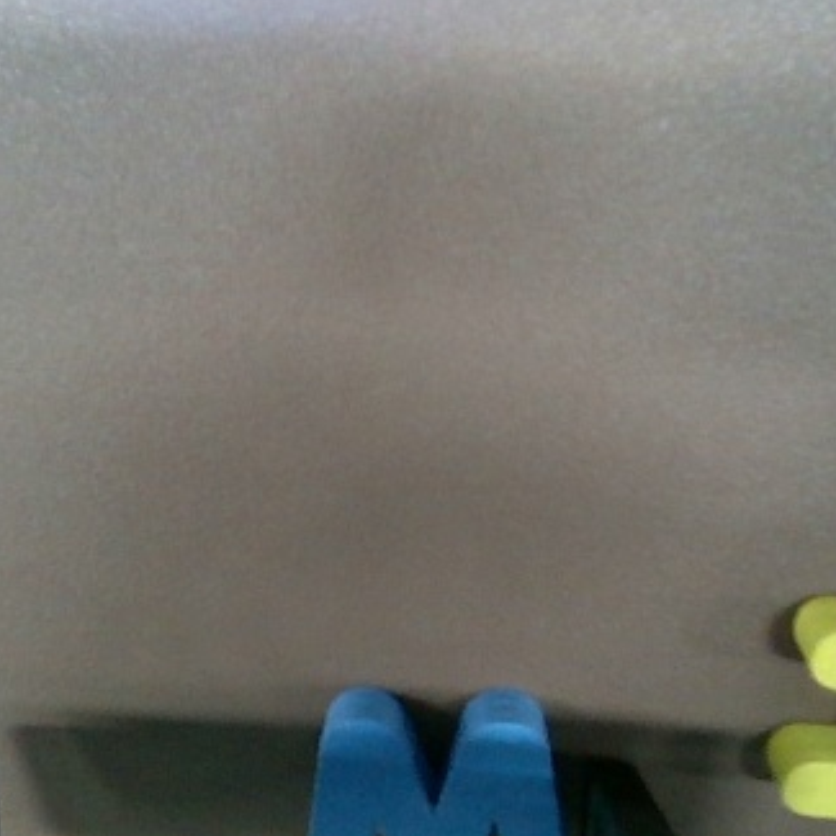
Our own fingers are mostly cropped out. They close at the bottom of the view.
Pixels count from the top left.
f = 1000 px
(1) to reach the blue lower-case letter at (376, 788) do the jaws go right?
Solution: yep
